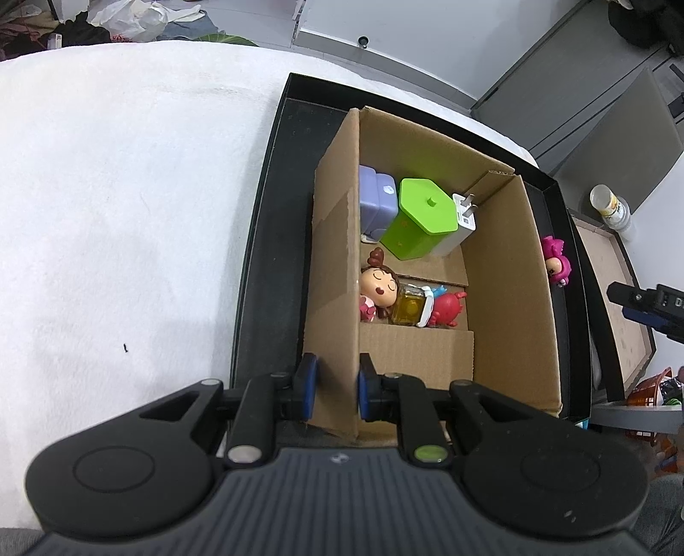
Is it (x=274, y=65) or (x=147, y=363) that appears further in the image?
(x=274, y=65)

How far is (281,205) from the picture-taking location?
0.851 ft

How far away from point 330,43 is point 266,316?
1325 mm

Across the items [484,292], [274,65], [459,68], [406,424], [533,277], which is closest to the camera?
[406,424]

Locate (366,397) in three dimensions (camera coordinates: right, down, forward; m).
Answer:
(0.010, 0.038, 0.103)

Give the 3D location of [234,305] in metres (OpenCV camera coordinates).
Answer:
(-0.074, 0.014, 0.222)

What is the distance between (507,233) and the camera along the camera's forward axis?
0.796 ft

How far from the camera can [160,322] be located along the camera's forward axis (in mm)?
198

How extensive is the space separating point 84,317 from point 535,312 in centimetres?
33.1

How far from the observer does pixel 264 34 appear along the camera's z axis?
1013 mm

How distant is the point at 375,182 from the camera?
0.23 meters

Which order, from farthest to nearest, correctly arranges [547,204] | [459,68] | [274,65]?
[459,68] → [547,204] → [274,65]

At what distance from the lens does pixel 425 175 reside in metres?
0.25

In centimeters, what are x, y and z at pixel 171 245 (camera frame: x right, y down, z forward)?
(-12.6, -3.1, 21.7)

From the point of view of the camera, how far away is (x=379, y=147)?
0.22 m

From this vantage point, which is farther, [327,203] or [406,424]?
[327,203]

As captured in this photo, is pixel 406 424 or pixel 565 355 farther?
pixel 565 355

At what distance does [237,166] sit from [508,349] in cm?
27.4

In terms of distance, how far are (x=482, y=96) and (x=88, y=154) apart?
65.14 inches

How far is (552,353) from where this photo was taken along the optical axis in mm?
181

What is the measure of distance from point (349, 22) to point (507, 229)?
4.155 feet

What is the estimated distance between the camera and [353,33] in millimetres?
1019

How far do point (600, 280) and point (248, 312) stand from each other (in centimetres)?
67.4
